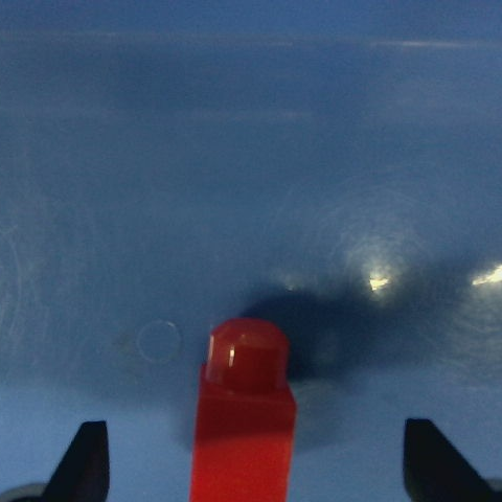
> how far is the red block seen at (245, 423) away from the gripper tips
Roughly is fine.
About 1 cm.
